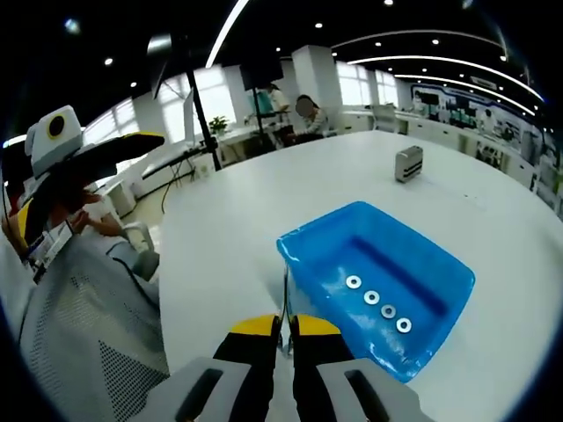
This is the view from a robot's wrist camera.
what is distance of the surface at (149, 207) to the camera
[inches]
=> I'd estimate 107.9 inches.
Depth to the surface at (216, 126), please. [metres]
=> The surface at (216, 126) sits about 2.510 metres away.
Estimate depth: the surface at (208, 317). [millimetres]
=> Roughly 174 millimetres from the viewpoint.
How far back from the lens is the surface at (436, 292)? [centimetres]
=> The camera is 12.9 centimetres from the surface at (436, 292).
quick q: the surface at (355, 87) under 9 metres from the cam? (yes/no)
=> Yes
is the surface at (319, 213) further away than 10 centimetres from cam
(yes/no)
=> Yes
